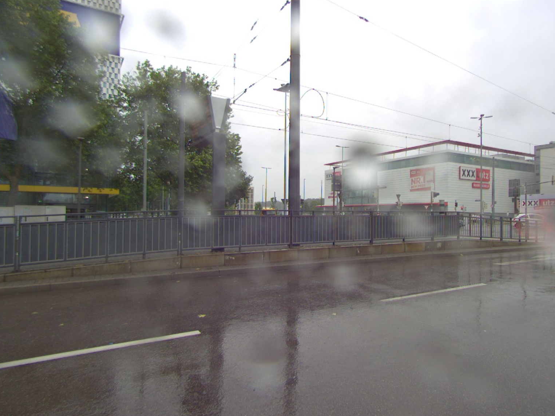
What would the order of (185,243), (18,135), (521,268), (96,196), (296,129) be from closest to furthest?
(185,243) → (296,129) → (521,268) → (18,135) → (96,196)

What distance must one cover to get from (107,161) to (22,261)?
88.7 ft

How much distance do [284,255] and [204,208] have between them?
2340 mm

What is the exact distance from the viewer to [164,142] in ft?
127

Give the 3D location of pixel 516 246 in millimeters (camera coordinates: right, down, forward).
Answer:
(9302, 1445, 13753)

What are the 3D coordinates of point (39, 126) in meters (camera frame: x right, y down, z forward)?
(-19.54, -6.43, 29.83)

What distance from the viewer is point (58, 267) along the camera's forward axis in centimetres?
661

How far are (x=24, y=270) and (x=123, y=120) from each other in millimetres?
34862

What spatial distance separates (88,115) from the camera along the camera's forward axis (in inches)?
1157

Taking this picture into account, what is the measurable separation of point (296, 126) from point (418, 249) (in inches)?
211

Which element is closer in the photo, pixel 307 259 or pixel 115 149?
pixel 307 259

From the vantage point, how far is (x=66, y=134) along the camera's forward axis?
1334 inches

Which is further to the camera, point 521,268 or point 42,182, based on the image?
point 42,182

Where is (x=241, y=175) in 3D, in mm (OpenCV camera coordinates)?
(-5953, -5143, 59996)

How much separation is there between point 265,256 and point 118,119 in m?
34.1

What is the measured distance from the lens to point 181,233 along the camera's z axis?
25.6ft

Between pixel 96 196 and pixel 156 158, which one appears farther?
pixel 96 196

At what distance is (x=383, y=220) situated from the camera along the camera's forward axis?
11021mm

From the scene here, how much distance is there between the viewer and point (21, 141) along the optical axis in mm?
32114

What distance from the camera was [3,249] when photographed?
20.8 ft

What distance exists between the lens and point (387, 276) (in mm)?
10967

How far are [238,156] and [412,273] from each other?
3036 cm

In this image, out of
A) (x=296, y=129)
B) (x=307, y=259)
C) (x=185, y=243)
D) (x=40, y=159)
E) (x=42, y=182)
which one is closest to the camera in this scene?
(x=185, y=243)
